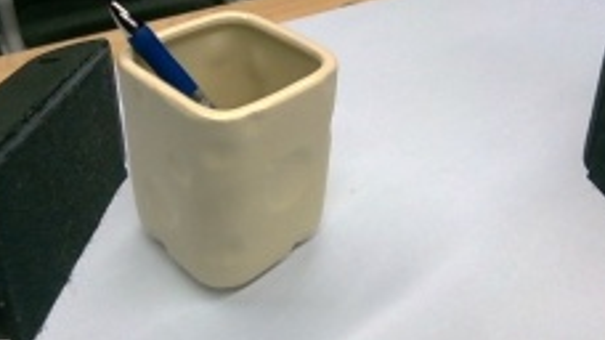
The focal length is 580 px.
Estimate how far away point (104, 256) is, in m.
0.299
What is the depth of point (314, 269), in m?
0.298
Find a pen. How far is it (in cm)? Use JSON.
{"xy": [176, 75], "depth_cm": 24.3}
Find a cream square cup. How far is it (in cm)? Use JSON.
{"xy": [226, 163], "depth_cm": 23.4}
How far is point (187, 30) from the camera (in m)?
0.287
